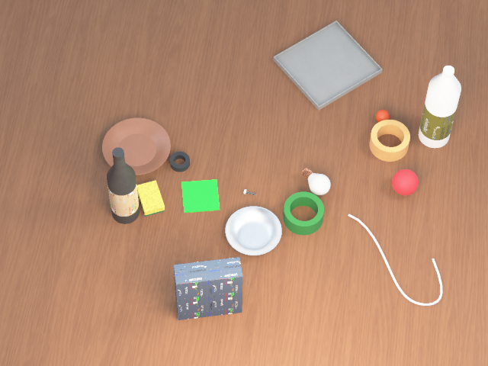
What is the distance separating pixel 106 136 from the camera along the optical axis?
3.85 m

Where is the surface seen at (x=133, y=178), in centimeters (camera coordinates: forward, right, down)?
(357.5, -28.9, -1.1)

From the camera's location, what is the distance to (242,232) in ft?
12.18

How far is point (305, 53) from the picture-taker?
4.03 m

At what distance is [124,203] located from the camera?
3632mm

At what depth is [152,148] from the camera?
3851 mm

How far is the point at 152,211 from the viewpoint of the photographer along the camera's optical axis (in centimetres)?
372.8

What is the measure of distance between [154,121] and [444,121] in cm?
81.3

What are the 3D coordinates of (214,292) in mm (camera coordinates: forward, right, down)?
(3468, -74, 277)

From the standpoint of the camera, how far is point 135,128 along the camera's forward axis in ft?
12.72

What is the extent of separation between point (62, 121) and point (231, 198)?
0.54 m

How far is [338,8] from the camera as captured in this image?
4.12 metres

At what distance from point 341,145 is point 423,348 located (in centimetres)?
65.2

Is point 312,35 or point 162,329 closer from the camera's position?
point 162,329

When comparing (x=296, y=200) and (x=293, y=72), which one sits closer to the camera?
(x=296, y=200)

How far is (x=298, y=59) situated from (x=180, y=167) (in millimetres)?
514

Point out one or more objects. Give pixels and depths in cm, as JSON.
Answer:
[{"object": "bulb", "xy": [317, 181], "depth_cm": 373.6}]
